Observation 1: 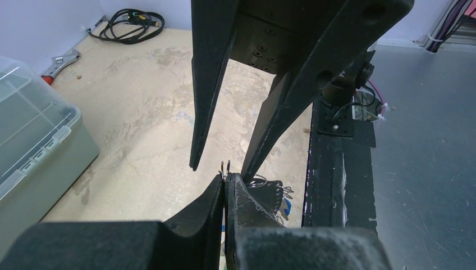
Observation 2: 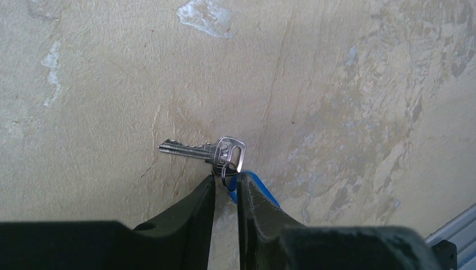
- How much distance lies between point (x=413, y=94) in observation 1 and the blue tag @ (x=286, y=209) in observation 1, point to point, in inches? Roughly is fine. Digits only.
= 16
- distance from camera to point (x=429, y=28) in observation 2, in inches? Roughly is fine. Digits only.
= 8
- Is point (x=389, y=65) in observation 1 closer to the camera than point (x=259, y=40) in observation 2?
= No
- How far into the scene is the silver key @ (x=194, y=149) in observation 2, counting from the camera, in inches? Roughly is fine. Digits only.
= 6
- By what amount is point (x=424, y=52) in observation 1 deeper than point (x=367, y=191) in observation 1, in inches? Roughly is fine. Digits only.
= 9
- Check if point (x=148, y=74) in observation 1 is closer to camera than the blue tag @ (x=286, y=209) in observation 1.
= No
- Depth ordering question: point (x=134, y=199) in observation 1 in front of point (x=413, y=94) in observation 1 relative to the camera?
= Yes
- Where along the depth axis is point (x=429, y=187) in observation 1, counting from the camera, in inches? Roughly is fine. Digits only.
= 16
